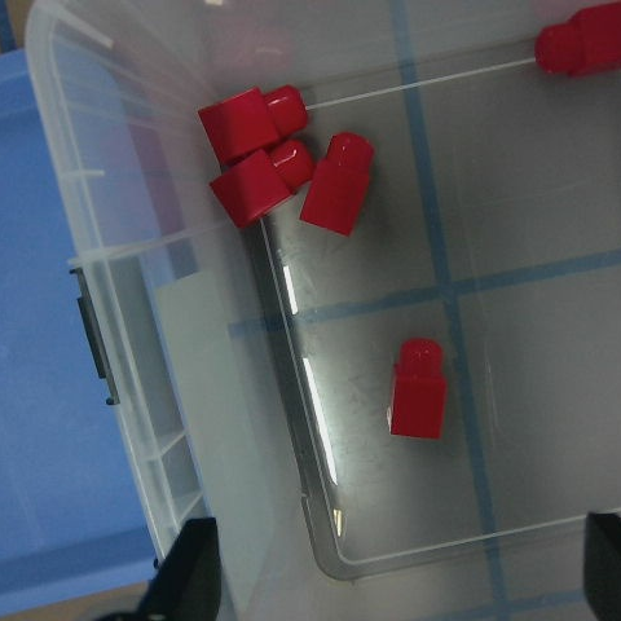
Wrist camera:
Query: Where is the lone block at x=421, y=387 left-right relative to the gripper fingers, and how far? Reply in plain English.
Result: Looks like 2.8 centimetres to the right.
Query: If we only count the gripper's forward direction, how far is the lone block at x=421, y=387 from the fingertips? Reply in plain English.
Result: Around 20.1 centimetres forward.
